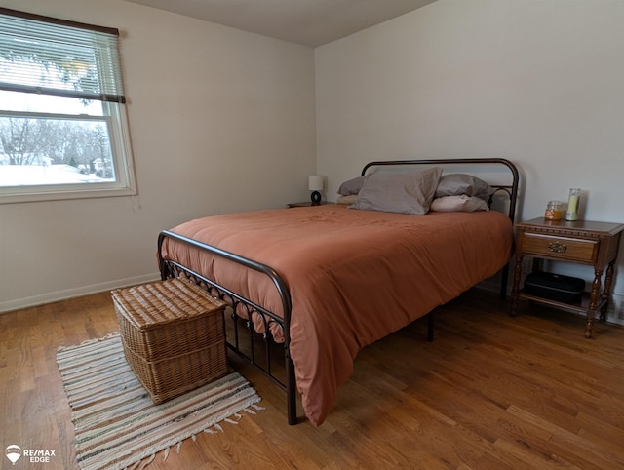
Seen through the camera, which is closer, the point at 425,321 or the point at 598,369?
the point at 598,369

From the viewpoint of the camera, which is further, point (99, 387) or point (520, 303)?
point (520, 303)

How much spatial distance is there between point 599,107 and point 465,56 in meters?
1.07

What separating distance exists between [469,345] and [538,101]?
185cm

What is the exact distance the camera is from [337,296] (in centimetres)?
136

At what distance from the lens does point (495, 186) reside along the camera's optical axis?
2.78 meters

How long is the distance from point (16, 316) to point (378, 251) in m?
2.82

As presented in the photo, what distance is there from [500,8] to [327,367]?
2915mm

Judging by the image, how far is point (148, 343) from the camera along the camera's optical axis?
4.94ft

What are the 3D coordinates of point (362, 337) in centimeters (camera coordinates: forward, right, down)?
(145, 22, 44)

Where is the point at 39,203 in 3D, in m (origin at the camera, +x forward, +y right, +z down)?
(2.68, -2.18, -0.25)

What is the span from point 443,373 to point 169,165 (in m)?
2.91

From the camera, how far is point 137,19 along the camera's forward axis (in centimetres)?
290

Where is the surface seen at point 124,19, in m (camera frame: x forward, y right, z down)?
(2.84, -1.59, -1.83)

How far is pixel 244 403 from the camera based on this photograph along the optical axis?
159 cm

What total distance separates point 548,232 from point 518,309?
713 mm

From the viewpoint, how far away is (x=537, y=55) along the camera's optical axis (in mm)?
2438

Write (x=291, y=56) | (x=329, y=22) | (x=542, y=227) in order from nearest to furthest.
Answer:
1. (x=542, y=227)
2. (x=329, y=22)
3. (x=291, y=56)

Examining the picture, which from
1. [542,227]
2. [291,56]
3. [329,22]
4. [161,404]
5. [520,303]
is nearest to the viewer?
[161,404]

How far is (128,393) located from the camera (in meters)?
1.70

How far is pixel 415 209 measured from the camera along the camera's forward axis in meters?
2.50

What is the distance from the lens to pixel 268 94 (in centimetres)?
381
